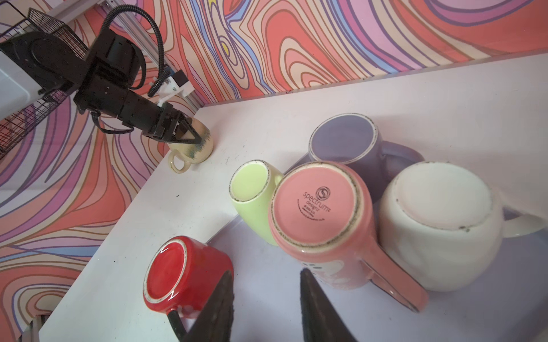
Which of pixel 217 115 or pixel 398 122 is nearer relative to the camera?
pixel 398 122

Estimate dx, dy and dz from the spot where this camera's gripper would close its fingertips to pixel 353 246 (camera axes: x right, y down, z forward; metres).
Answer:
(0.063, -0.001, 0.037)

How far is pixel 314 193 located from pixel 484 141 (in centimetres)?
23.3

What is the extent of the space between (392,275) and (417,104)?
269mm

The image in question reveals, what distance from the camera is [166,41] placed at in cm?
59.8

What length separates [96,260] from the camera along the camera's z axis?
19.29 inches

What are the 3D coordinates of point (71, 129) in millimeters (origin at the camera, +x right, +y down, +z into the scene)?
(-509, -103, 510)

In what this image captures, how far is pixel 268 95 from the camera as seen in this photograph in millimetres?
566

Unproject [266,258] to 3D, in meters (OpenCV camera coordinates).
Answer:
(0.005, 0.119, 0.275)

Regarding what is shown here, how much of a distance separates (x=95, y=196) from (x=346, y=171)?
2.272ft

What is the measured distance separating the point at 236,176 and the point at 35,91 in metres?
0.296

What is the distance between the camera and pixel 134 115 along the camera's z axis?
355mm

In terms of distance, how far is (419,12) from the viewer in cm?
30.2

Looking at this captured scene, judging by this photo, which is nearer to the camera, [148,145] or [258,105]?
[258,105]

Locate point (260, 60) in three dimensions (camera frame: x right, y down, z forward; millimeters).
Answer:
(-7, -269, 499)

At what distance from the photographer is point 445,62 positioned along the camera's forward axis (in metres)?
0.332

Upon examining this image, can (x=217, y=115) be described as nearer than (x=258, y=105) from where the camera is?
No

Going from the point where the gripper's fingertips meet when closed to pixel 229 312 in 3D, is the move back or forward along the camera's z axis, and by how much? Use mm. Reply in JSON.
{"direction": "back", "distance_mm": 17}

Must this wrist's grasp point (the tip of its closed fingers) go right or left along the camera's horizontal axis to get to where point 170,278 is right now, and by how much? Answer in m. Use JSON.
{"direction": "left", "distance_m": 0.109}

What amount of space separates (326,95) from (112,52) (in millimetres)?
403

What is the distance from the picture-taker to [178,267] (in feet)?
0.758

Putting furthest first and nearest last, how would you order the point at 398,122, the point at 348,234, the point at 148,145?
the point at 148,145, the point at 398,122, the point at 348,234

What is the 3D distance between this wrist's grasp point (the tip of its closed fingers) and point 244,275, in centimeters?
20.6

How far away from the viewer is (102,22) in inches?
21.00

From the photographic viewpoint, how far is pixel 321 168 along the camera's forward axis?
171mm

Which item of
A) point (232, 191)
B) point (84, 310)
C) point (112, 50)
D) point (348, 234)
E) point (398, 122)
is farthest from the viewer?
point (84, 310)

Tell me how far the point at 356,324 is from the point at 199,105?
774 mm
